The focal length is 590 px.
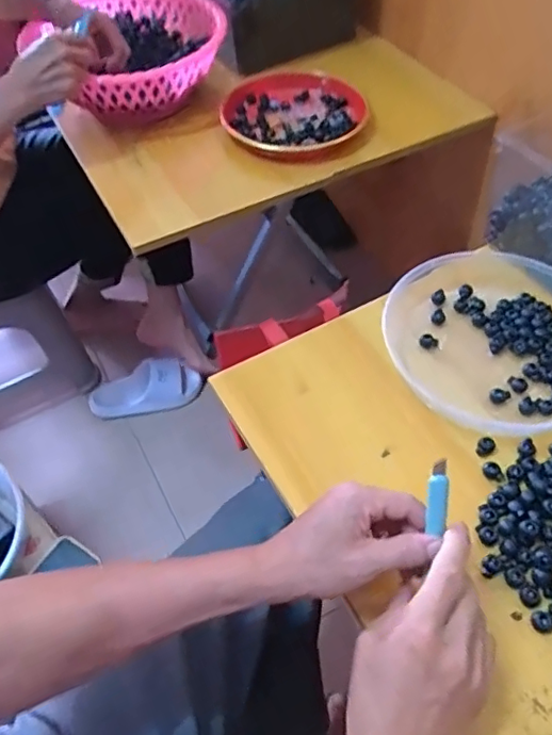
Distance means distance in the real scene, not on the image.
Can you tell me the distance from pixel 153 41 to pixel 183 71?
0.234 metres

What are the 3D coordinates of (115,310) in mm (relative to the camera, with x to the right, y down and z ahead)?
(-352, -125, 1300)

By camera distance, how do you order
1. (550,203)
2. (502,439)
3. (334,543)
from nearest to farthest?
(334,543) → (502,439) → (550,203)

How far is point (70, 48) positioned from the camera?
0.752 metres

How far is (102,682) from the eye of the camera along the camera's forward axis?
52.8 cm

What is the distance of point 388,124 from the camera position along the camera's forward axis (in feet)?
3.651

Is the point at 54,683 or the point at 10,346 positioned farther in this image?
the point at 10,346

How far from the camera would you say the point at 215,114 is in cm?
89.6

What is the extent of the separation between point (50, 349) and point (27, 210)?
26.4 centimetres

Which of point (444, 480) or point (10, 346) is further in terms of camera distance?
point (10, 346)

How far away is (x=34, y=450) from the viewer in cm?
117.4

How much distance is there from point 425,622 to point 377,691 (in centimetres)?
5.1

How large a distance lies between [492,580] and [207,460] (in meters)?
0.799

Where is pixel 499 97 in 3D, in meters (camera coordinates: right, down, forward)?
(0.577, -0.698, 1.530)

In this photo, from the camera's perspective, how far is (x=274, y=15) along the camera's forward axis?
1066 mm

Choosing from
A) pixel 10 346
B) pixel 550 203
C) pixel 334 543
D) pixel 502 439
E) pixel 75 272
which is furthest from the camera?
pixel 75 272

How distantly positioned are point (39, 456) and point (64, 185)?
537mm

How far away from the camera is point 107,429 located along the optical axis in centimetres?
119.8

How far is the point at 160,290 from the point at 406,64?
61.1cm

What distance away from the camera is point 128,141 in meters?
0.942

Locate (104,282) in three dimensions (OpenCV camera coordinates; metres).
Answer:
(-0.360, -0.178, 1.245)

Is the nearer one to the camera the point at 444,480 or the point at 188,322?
the point at 444,480

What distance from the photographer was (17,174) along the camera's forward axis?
3.098 feet
